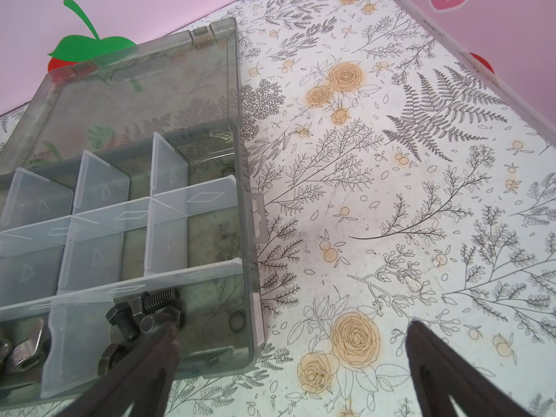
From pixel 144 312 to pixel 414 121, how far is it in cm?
31.4

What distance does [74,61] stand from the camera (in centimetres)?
39.2

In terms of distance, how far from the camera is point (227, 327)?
0.214 meters

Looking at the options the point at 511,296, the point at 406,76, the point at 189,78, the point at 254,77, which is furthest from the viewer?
the point at 189,78

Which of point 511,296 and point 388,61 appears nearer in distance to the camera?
point 511,296

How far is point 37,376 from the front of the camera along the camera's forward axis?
0.238 metres

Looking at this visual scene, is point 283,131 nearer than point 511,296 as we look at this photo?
No

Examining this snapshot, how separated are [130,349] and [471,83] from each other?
42.6cm

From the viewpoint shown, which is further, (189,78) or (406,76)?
(189,78)

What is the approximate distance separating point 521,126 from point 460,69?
8.7cm

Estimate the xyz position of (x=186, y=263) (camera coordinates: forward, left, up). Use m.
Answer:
(0.239, 0.090, -0.051)

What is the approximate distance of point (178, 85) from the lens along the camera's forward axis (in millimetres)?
331

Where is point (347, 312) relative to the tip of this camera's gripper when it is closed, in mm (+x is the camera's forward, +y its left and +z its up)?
(101, -53, -33)

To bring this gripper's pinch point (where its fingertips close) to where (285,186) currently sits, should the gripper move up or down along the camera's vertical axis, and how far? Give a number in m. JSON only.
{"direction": "up", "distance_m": 0.071}

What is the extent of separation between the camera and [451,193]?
20.9cm

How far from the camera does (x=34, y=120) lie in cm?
34.5

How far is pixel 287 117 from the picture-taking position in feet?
0.907

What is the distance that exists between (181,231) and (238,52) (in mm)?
248

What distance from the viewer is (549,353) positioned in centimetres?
15.9

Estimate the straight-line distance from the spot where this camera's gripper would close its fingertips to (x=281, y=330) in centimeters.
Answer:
11.9

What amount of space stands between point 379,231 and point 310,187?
7.8 centimetres

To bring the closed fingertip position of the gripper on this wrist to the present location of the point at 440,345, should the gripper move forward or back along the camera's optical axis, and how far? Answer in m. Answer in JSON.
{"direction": "back", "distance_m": 0.021}

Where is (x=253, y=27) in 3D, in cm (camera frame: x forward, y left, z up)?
(34.2, 3.4, 24.8)

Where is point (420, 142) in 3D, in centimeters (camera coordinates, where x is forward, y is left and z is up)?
(23.2, -14.8, 6.4)

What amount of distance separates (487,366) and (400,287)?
2.94 inches

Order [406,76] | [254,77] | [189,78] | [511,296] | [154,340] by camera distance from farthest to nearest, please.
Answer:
[189,78]
[254,77]
[406,76]
[511,296]
[154,340]

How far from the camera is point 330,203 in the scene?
0.759 ft
